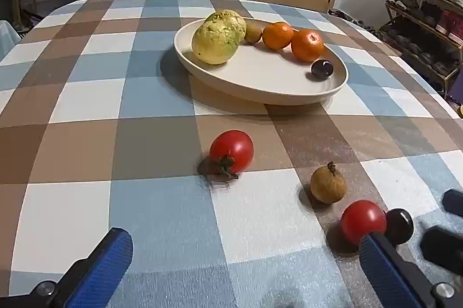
### Tell me: the dark plum or the cream plate, which is nearer the camera? Use a full sentence.
In the comparison between the dark plum and the cream plate, the closer to the camera is the dark plum.

### What's the brown fruit's width? Use a full sentence.
The brown fruit has a width of 2.6 centimetres.

### How far from the camera would you say the brown fruit is? Use a full sentence.
The depth of the brown fruit is 17.2 centimetres.

### Which sits further from the lens, the shoe rack or the stemmed tomato? Use a full sentence.
Seen from the camera, of the stemmed tomato and the shoe rack the further one is the shoe rack.

